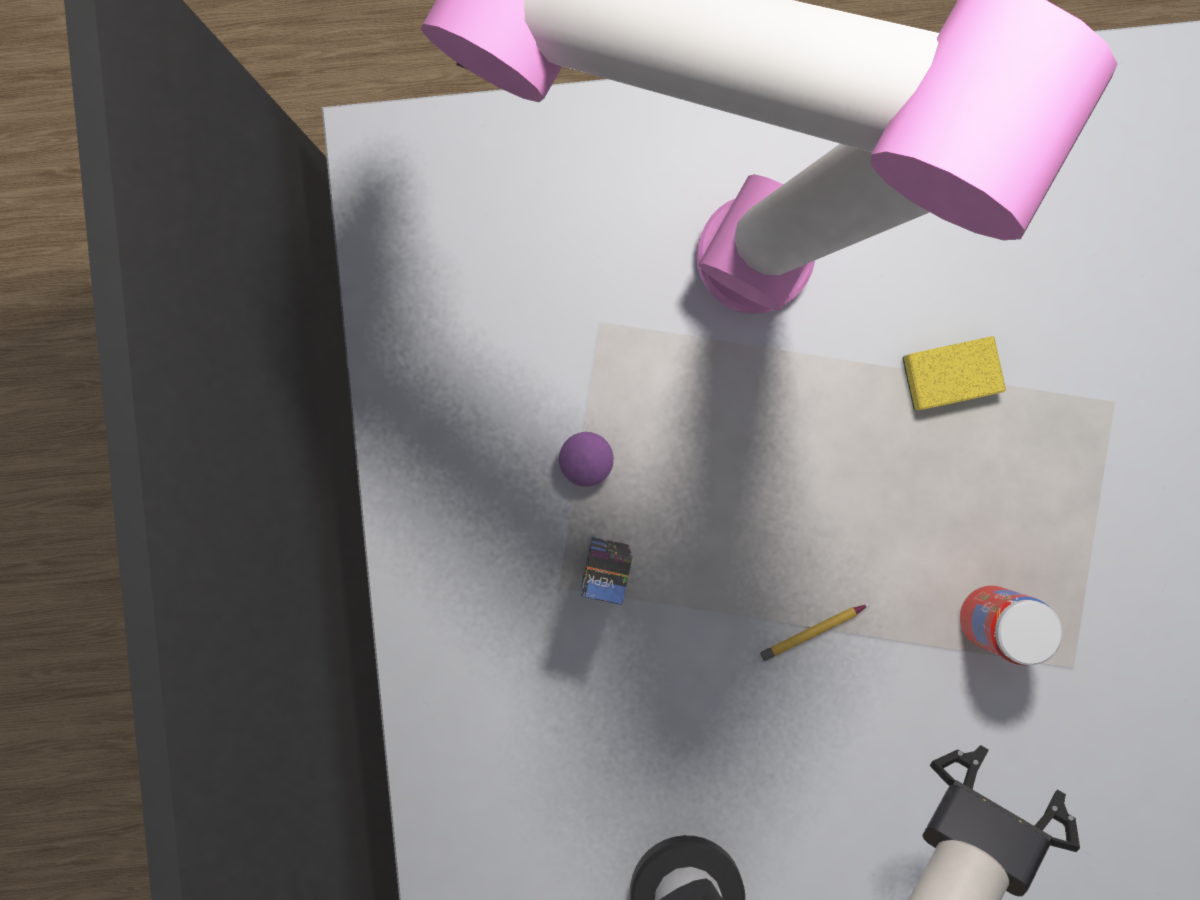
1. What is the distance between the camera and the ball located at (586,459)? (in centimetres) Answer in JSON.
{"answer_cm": 151}
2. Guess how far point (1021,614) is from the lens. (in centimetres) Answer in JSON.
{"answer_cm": 141}
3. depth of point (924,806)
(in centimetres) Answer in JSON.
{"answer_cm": 156}
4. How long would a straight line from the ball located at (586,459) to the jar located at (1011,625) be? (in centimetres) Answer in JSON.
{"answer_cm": 44}
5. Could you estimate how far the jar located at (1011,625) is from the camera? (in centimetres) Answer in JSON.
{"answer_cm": 141}
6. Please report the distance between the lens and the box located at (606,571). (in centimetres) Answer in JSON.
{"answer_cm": 137}
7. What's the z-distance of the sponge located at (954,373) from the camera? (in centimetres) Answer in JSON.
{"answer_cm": 153}
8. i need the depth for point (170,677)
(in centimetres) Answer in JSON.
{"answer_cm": 100}
